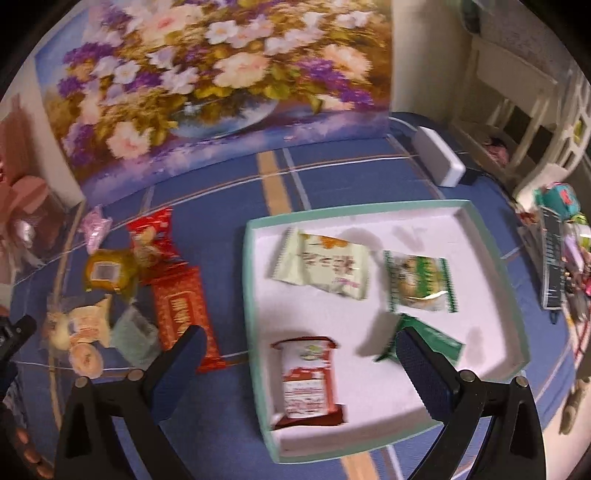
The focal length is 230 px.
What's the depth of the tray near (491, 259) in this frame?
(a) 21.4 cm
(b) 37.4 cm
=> (a) 21.4 cm
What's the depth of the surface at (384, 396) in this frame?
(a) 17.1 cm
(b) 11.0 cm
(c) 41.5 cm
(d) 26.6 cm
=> (a) 17.1 cm
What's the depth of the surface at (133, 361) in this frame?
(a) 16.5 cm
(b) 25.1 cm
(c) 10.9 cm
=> (a) 16.5 cm
